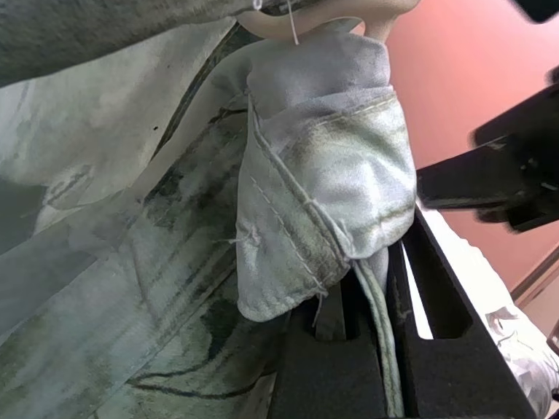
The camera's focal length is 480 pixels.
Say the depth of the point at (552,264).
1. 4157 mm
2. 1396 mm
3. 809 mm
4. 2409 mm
4. 2409 mm
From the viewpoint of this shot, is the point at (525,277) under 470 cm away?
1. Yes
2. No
1. Yes
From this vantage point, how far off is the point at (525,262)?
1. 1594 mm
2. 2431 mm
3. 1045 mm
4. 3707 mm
2. 2431 mm
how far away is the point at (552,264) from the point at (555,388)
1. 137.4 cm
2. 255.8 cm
1. 137.4 cm
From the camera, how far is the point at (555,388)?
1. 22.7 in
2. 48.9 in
2. 48.9 in
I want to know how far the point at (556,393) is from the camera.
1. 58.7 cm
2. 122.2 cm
2. 122.2 cm
